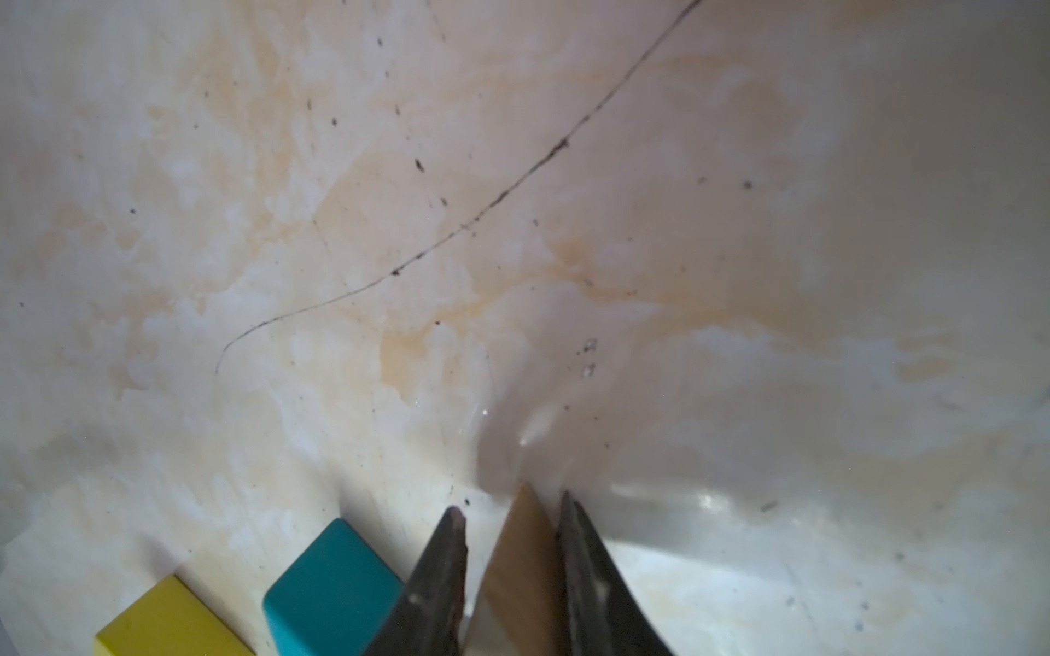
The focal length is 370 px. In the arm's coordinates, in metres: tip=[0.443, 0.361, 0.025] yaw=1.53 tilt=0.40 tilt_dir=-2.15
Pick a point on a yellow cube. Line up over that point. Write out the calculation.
Yellow cube: at (165, 625)
Going straight down, the gripper lands at: (522, 514)
Error right in the picture ≈ -0.168 m
Error up in the picture ≈ -0.101 m
Picture right, in the arm's axes = (cos(yaw), sin(yaw)) = (cos(1.53), sin(1.53)) = (0.041, 0.999)
Picture up, in the arm's axes = (-sin(yaw), cos(yaw)) = (-0.999, 0.041)
Move = error right * picture right + error up * picture up = -0.168 * (0.041, 0.999) + (-0.101) * (-0.999, 0.041) = (0.094, -0.172) m
Goal = tip + move = (0.443, 0.361) + (0.094, -0.172) = (0.537, 0.189) m
Distance to move = sqrt(0.094^2 + (-0.172)^2) = 0.196 m
Already lined up (within 0.02 m)? 0.196 >= 0.02, so no
